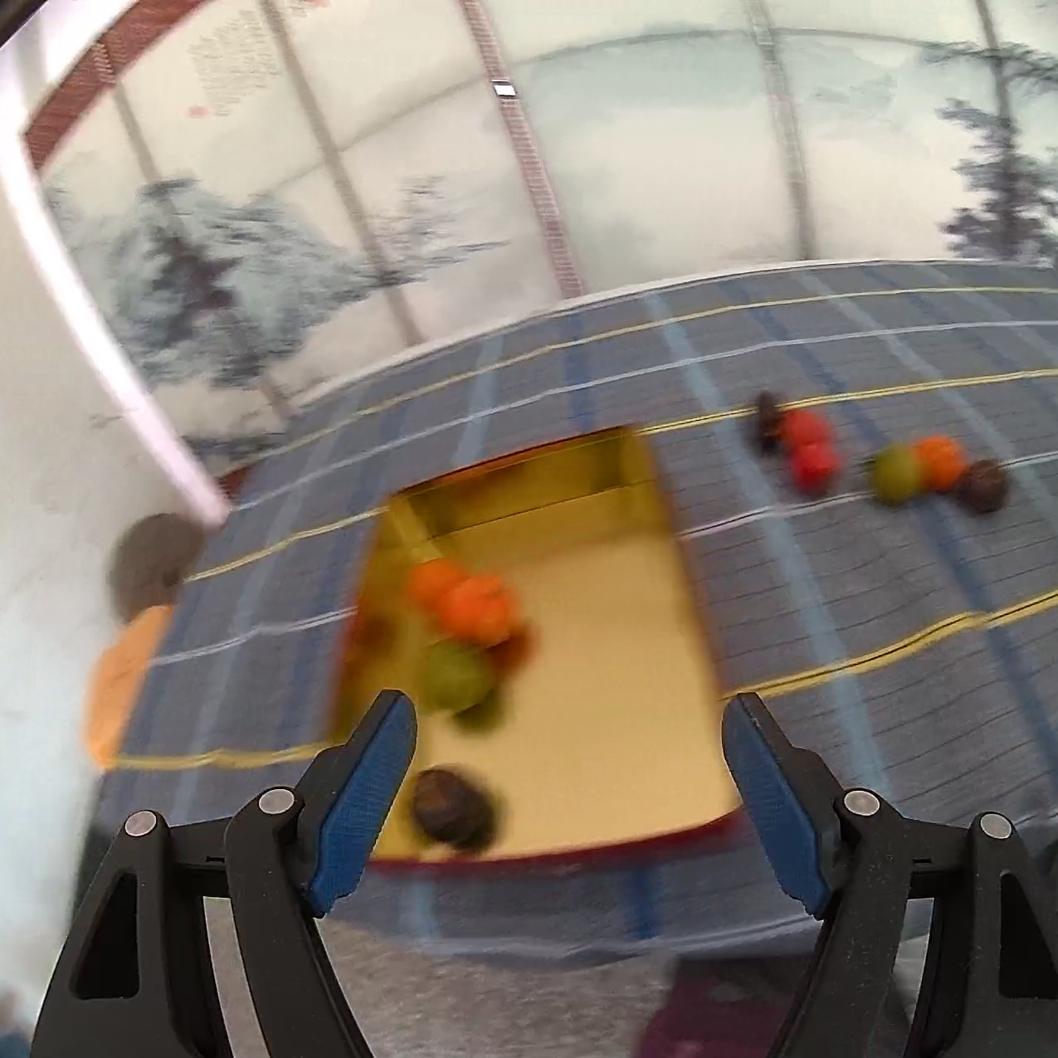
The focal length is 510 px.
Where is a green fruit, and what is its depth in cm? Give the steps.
Pixel: (455, 672)
Endpoints: (422, 670), (494, 683)
Size in pixels = sqrt((494 - 422)**2 + (683 - 670)**2) = 73 px
Physical size ~ 3.6 cm
Distance = focal length * physical size / size in pixels = 510 * 3.6 / 73 = 25.2 cm
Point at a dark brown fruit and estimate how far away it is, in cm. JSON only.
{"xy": [450, 806], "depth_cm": 19.6}
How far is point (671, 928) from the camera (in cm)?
15.9
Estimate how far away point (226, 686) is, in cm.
32.0
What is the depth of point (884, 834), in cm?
5.9
